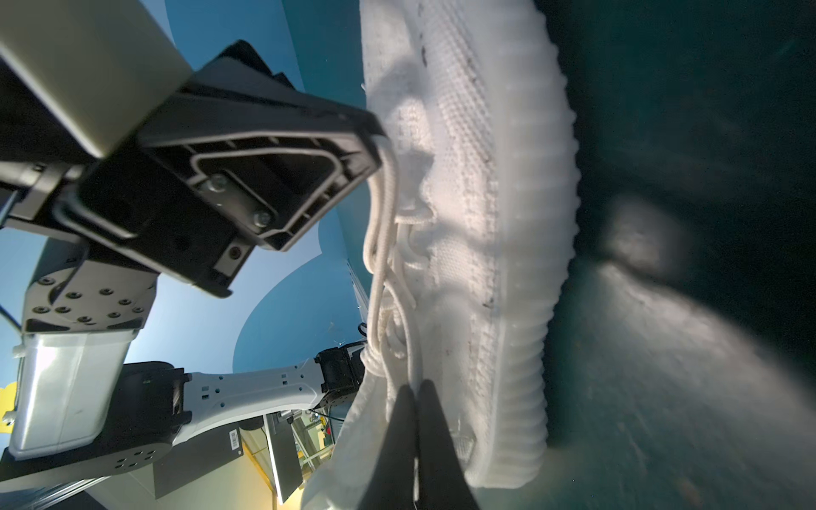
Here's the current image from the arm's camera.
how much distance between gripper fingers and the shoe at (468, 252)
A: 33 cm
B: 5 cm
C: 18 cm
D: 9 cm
B: 5 cm
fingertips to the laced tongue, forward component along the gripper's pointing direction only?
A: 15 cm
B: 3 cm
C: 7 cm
B: 3 cm
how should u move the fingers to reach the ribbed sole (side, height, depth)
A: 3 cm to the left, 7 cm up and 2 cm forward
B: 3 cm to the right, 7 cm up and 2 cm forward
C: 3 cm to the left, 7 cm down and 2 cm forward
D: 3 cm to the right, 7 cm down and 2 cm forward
B: 3 cm to the right, 7 cm up and 2 cm forward
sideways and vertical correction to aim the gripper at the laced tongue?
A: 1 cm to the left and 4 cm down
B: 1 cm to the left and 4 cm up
B: 1 cm to the left and 4 cm up
